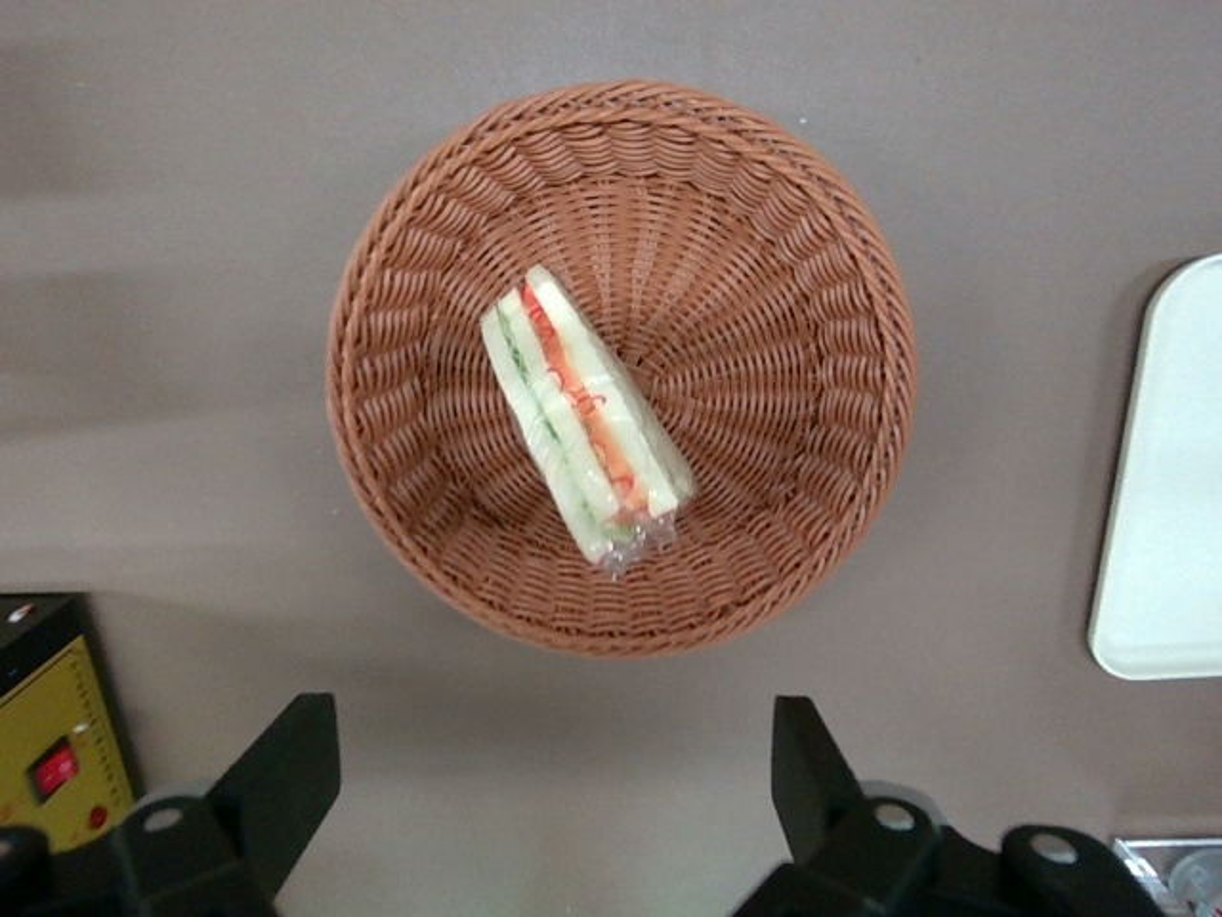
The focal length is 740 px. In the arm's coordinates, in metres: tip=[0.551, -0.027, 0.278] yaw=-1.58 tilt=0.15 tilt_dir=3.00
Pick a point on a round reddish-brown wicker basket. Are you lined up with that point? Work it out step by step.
Round reddish-brown wicker basket: pixel (802, 289)
Going straight down, the gripper lands at: (591, 476)
Gap right in the picture ≈ 0.107 m
Gap up in the picture ≈ 0.069 m
Picture right, in the arm's axes = (cos(yaw), sin(yaw)) = (cos(-1.58), sin(-1.58)) = (-0.009, -1.000)
Picture up, in the arm's axes = (-sin(yaw), cos(yaw)) = (1.000, -0.009)
Move = gap right × picture right + gap up × picture up = 0.107 × (-0.009, -1.000) + 0.069 × (1.000, -0.009) = (0.068, -0.108) m
New position = tip + move = (0.551, -0.027) + (0.068, -0.108) = (0.619, -0.135) m
Distance to move = √(0.068² + (-0.108)²) = 0.128 m
Lined up (within 0.02 m)? 0.128 ≥ 0.02, so no
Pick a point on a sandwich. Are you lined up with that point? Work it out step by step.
Sandwich: pixel (583, 432)
Going straight down, the gripper lands at: (591, 476)
Gap right in the picture ≈ -0.004 m
Gap up in the picture ≈ 0.015 m
Picture right, in the arm's axes = (cos(yaw), sin(yaw)) = (cos(-1.58), sin(-1.58)) = (-0.009, -1.000)
Picture up, in the arm's axes = (-sin(yaw), cos(yaw)) = (1.000, -0.009)
Move = gap right × picture right + gap up × picture up = -0.004 × (-0.009, -1.000) + 0.015 × (1.000, -0.009) = (0.015, 0.004) m
New position = tip + move = (0.551, -0.027) + (0.015, 0.004) = (0.566, -0.023) m
Distance to move = √(0.015² + 0.004²) = 0.016 m
Lined up (within 0.02 m)? 0.016 < 0.02, so yes
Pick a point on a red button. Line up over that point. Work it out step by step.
Red button: pixel (60, 755)
Going straight down, the gripper lands at: (591, 476)
Gap right in the picture ≈ -0.325 m
Gap up in the picture ≈ -0.195 m
Picture right, in the arm's axes = (cos(yaw), sin(yaw)) = (cos(-1.58), sin(-1.58)) = (-0.009, -1.000)
Picture up, in the arm's axes = (-sin(yaw), cos(yaw)) = (1.000, -0.009)
Move = gap right × picture right + gap up × picture up = -0.325 × (-0.009, -1.000) + (-0.195) × (1.000, -0.009) = (-0.192, 0.327) m
New position = tip + move = (0.551, -0.027) + (-0.192, 0.327) = (0.359, 0.300) m
Distance to move = √((-0.192)² + 0.327²) = 0.379 m
Already lined up (within 0.02 m)? 0.379 ≥ 0.02, so no
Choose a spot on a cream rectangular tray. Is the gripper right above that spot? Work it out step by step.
Cream rectangular tray: pixel (1167, 497)
Going straight down, the gripper lands at: (591, 476)
Gap right in the picture ≈ 0.339 m
Gap up in the picture ≈ -0.056 m
Picture right, in the arm's axes = (cos(yaw), sin(yaw)) = (cos(-1.58), sin(-1.58)) = (-0.009, -1.000)
Picture up, in the arm's axes = (-sin(yaw), cos(yaw)) = (1.000, -0.009)
Move = gap right × picture right + gap up × picture up = 0.339 × (-0.009, -1.000) + (-0.056) × (1.000, -0.009) = (-0.059, -0.338) m
New position = tip + move = (0.551, -0.027) + (-0.059, -0.338) = (0.492, -0.365) m
Distance to move = √((-0.059)² + (-0.338)²) = 0.343 m
Lined up (within 0.02 m)? 0.343 ≥ 0.02, so no
